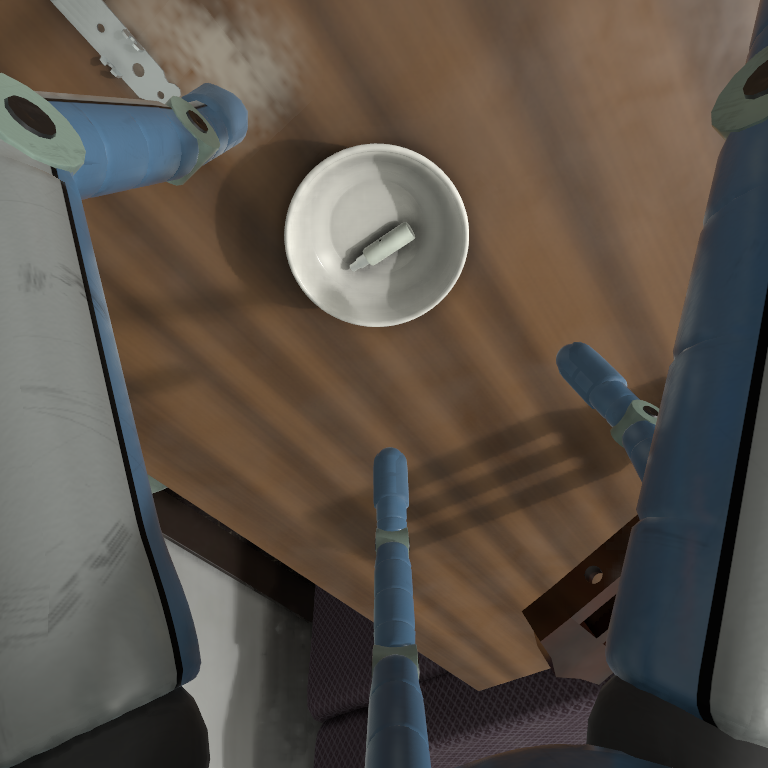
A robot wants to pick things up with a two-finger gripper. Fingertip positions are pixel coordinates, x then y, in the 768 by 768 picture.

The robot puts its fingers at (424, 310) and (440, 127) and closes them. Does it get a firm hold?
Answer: Yes

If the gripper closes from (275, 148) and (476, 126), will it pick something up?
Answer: No

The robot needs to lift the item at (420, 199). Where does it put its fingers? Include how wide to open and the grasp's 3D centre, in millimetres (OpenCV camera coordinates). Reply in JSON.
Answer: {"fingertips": [[287, 176], [474, 208]], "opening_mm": 90, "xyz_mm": [0, -91, 230]}

